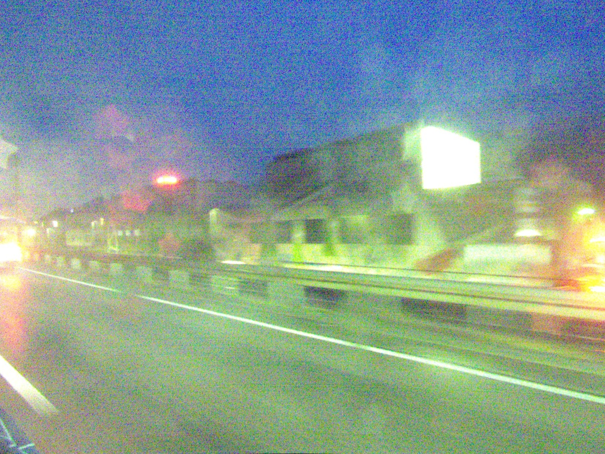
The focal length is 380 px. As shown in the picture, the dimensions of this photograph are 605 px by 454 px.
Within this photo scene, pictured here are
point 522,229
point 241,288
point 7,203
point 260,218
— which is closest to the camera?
point 7,203

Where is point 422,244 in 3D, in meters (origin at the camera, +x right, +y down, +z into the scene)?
(9.78, 1.35, 30.91)

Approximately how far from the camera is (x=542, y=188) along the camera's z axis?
100 feet

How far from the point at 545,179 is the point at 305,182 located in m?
51.7

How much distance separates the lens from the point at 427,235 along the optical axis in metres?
30.6

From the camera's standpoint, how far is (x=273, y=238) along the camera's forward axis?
4467 cm

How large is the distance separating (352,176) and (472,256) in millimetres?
12908

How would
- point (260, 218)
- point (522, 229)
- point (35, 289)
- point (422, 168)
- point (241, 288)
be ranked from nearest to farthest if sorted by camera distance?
point (35, 289)
point (241, 288)
point (522, 229)
point (422, 168)
point (260, 218)

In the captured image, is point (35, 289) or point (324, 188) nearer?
point (35, 289)

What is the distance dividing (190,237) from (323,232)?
28622 millimetres

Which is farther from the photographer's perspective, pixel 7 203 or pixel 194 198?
pixel 194 198

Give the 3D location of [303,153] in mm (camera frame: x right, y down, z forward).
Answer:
(125, -7926, 42063)

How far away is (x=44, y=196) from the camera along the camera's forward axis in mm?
41715

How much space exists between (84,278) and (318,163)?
2891cm

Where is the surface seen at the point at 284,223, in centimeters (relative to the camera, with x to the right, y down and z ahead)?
(-207, -39, 4326)

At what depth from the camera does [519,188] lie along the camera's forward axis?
26.4 m

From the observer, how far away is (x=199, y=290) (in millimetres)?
22884

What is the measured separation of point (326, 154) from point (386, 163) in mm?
7218

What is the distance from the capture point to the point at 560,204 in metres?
34.3

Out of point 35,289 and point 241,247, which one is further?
point 241,247

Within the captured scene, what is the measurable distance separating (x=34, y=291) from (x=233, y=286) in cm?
1395

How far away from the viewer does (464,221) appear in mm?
28500

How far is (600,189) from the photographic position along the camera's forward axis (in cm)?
2405
